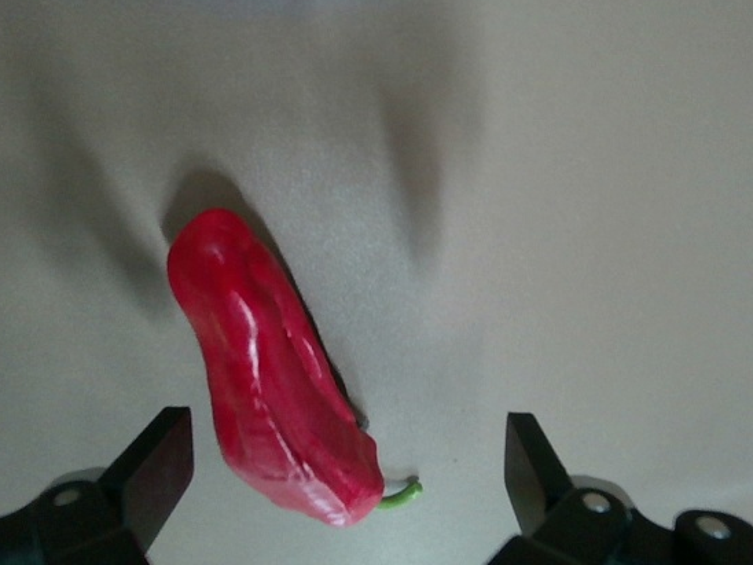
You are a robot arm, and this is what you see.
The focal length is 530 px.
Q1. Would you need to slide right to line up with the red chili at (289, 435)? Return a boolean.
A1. false

